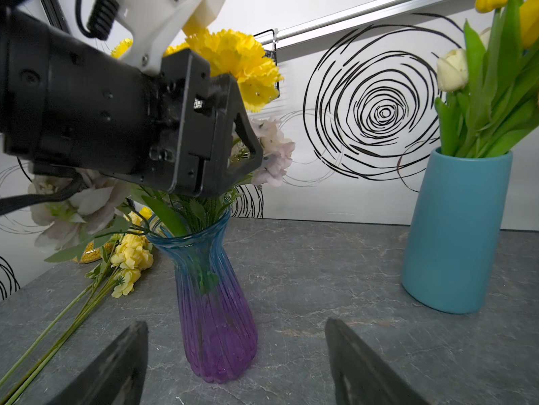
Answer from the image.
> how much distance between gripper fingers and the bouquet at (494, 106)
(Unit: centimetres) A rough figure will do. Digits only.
32
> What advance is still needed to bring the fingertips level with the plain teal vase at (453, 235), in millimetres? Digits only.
180
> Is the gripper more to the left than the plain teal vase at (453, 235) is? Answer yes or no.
Yes
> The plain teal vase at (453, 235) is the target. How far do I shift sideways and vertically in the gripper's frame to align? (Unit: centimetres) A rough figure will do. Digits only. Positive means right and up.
(28, -8)
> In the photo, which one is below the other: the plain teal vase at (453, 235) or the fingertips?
The fingertips
